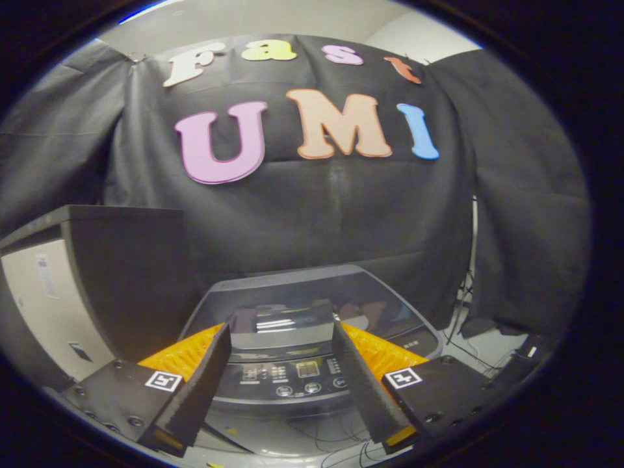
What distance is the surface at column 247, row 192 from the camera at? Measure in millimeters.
~507 millimeters
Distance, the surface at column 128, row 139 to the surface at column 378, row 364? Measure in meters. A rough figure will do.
~0.78 meters
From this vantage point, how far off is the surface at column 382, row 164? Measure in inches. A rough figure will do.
~22 inches
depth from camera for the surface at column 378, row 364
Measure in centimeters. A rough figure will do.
~8 centimeters
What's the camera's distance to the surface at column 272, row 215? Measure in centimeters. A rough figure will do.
~53 centimeters
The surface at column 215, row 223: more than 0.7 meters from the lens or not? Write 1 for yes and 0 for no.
0
